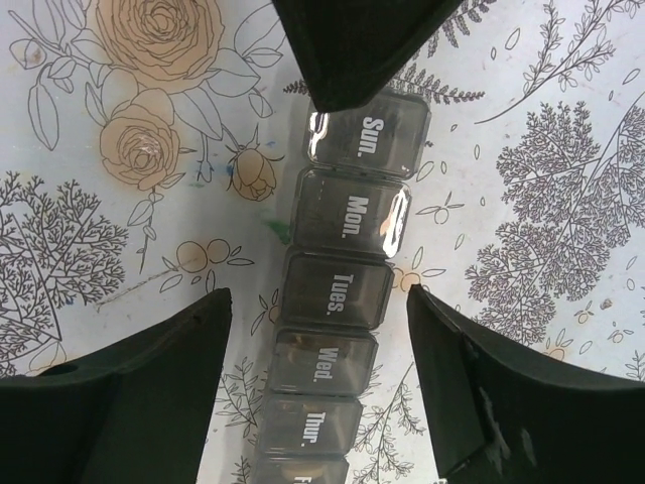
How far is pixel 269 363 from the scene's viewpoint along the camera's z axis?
0.148 meters

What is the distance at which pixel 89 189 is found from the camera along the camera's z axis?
0.450 ft

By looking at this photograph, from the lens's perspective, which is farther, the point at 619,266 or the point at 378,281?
the point at 619,266

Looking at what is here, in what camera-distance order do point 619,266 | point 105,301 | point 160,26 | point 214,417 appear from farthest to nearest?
point 619,266 > point 214,417 > point 105,301 > point 160,26

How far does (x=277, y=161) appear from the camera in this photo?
147 mm

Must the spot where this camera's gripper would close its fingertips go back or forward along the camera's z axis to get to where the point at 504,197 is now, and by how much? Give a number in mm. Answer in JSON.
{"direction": "forward", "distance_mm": 21}

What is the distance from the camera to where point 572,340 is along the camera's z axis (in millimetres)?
201

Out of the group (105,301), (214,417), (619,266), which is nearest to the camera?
(105,301)

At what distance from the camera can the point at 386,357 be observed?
0.181 meters

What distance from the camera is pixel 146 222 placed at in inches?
5.67

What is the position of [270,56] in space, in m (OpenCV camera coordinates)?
(-0.018, -0.066, 0.137)

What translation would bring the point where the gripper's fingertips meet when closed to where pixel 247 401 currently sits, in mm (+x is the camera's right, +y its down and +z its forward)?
(-32, 49, 24)

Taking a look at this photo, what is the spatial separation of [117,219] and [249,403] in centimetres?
9.5

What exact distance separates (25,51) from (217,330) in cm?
10.6

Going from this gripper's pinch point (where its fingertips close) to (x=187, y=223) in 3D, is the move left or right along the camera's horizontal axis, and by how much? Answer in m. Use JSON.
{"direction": "left", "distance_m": 0.049}

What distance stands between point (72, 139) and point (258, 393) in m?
0.123

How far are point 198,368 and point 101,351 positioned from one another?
2.8 centimetres

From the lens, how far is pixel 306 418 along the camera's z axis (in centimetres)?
15.5

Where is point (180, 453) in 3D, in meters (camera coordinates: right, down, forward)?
(-0.035, 0.051, 0.097)

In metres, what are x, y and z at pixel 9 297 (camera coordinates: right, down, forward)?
(-0.114, 0.019, 0.142)

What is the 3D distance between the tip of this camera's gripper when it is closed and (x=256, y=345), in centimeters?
3.9

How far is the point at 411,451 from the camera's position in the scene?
7.89 inches

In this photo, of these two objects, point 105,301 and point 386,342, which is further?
point 386,342

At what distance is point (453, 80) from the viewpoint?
0.151m

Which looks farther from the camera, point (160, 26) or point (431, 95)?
point (431, 95)

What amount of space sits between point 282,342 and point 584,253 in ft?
0.489

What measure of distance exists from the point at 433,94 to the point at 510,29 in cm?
3.8
